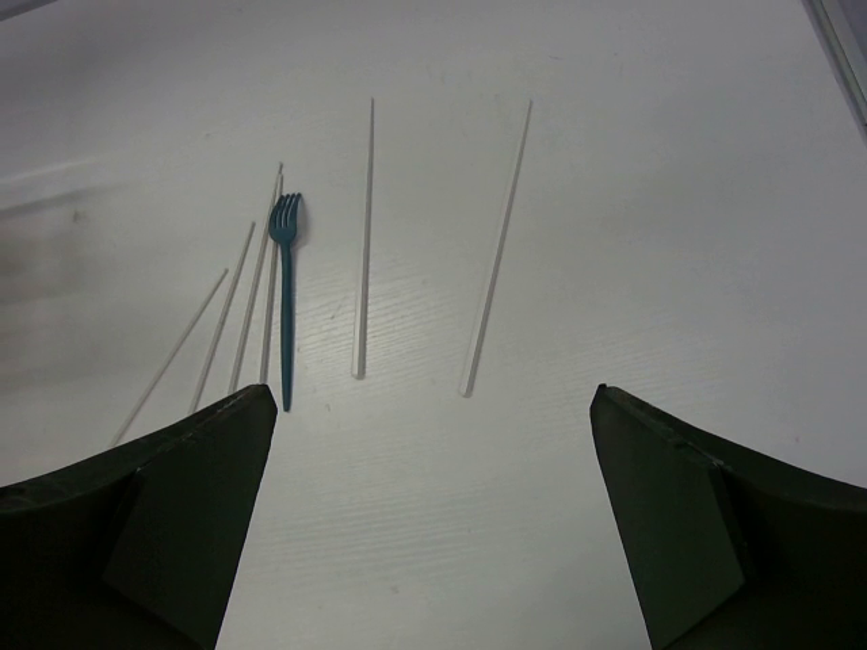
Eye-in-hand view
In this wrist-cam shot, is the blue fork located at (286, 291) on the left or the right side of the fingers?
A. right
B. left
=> B
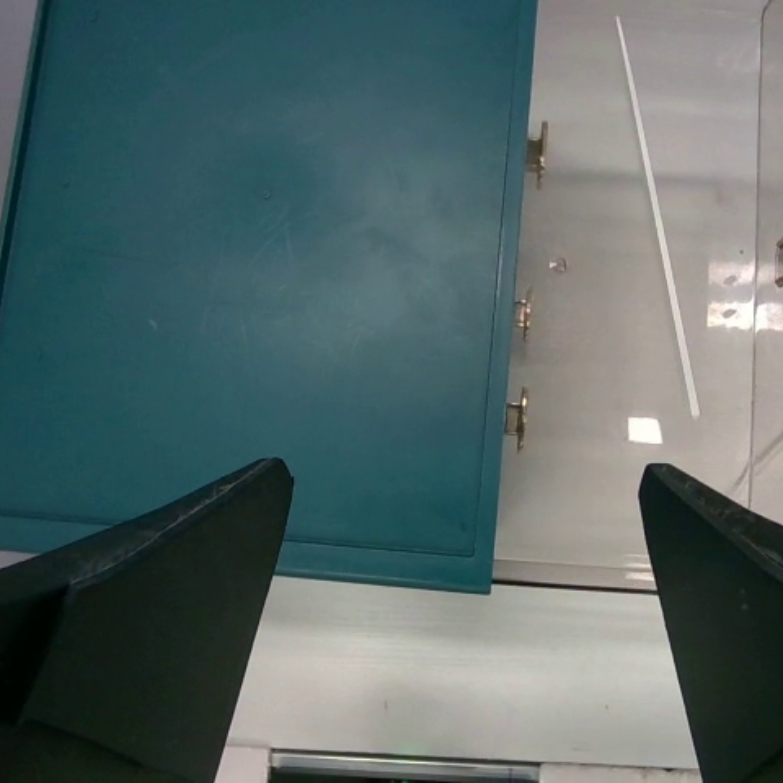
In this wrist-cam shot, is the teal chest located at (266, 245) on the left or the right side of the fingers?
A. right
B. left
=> B
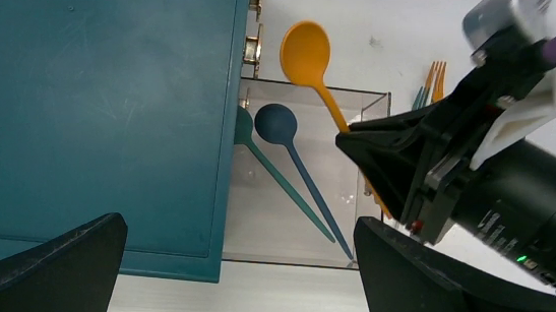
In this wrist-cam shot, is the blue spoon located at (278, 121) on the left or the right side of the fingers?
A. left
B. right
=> B
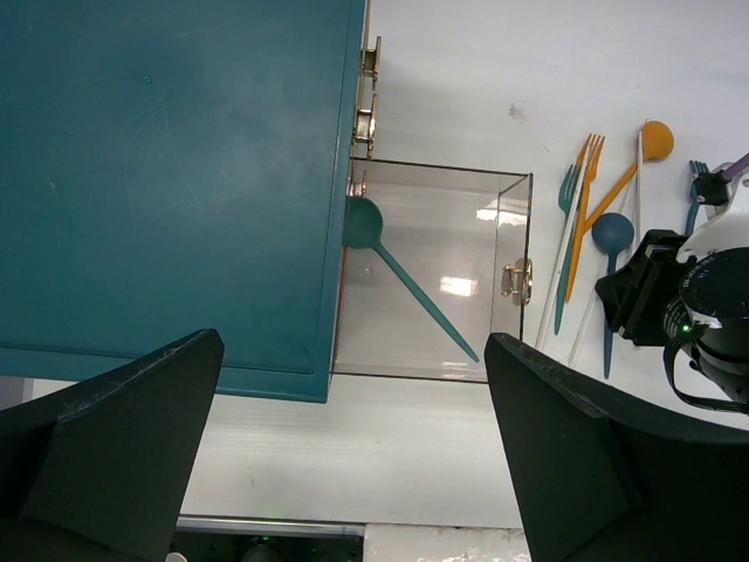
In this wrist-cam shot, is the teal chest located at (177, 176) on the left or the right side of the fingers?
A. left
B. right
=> A
